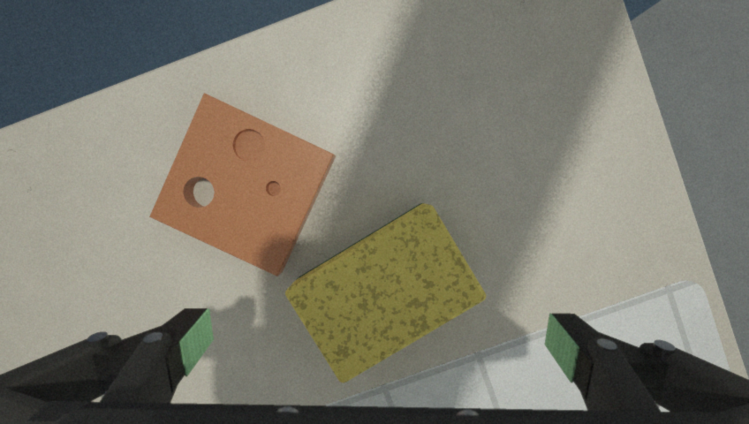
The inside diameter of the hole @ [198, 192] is 1.7cm.
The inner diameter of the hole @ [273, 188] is 0.8cm.
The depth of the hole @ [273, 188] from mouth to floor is 0.5cm.
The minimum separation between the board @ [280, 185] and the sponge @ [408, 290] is 0.9cm.
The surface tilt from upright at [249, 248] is 90 deg.
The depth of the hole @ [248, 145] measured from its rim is 0.3cm.
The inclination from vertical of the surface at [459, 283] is 90 deg.
